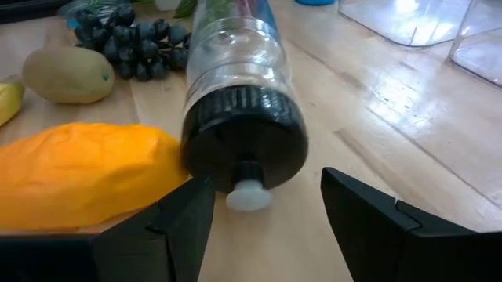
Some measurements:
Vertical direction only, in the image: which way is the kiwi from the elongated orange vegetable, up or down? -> up
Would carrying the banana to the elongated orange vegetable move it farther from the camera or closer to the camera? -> closer
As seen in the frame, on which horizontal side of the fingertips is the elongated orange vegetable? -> left
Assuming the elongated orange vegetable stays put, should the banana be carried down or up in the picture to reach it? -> down
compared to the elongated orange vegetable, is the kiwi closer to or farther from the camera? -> farther
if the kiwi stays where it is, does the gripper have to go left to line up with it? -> yes
